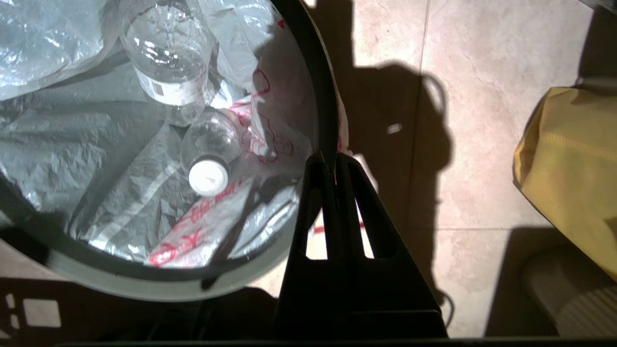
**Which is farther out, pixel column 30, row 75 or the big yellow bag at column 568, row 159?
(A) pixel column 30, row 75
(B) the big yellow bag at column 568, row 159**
B

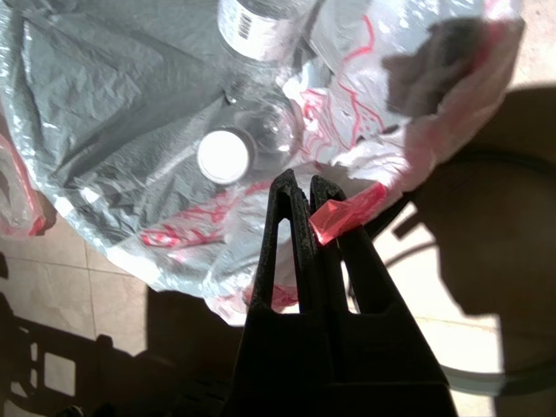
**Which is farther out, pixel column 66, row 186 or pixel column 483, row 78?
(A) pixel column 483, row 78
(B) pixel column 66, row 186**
B

